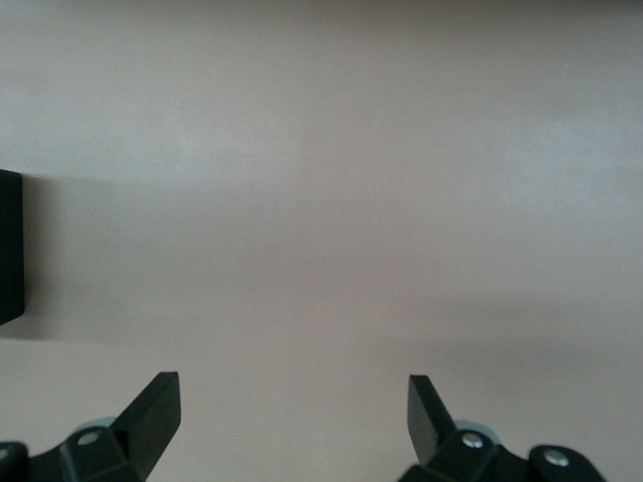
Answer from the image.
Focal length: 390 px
In this image, the depth of pixel [419, 221] is roughly 56.4 cm.
The camera depth at pixel [258, 198] is 56.9 cm.
A straight line from pixel [599, 50] to pixel [258, 198] would be 51.6 cm long.
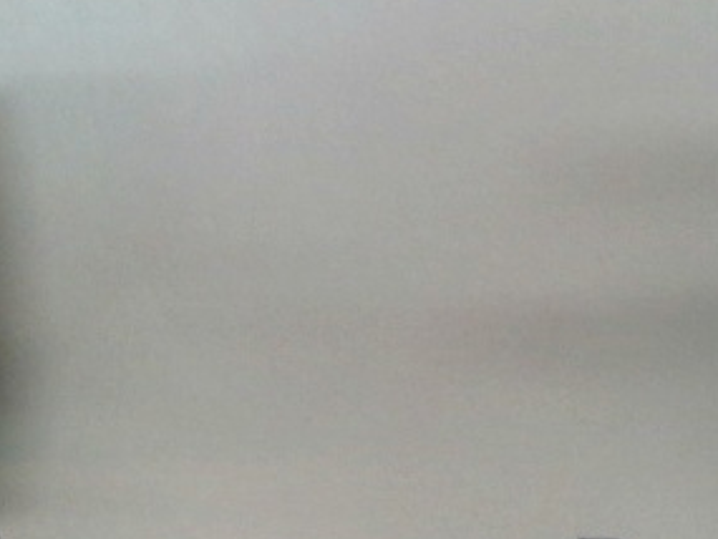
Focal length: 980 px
In this image, the depth of pixel [336, 406] is roughly 53.4 cm.
The camera depth at pixel [167, 225] is 51.8 cm.
A straight line from pixel [167, 225] to pixel [336, 406] would be 13.3 cm long.
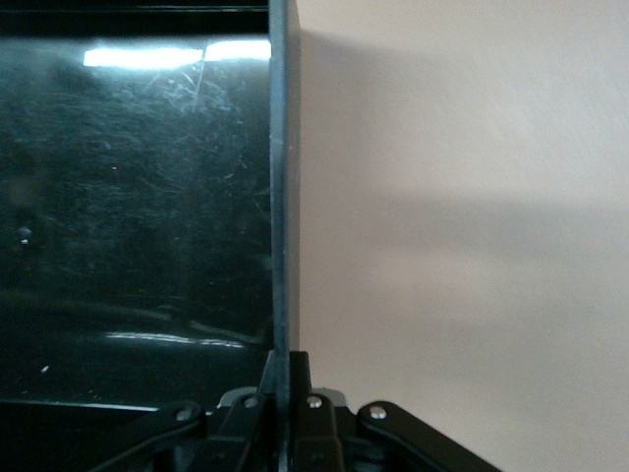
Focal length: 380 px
In this image, the depth of pixel [250, 260] is roughly 21.0 cm.
The camera depth at pixel [140, 399] is 23.1 cm.
A straight line from pixel [226, 250] to pixel [496, 58] would be 16.9 cm long.
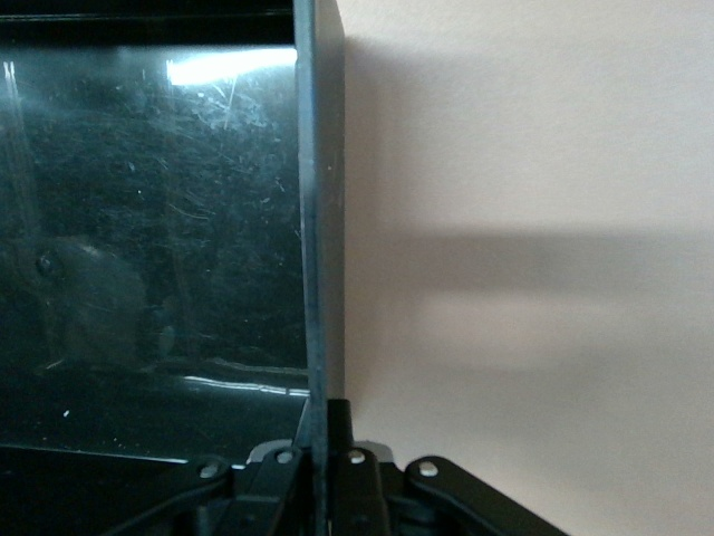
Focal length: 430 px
In this image, the depth of pixel [231, 484] is roughly 11.1 cm.
The camera depth at pixel [196, 431] is 22.9 cm.
A straight line from pixel [196, 431] to pixel [41, 47] would be 19.6 cm long.
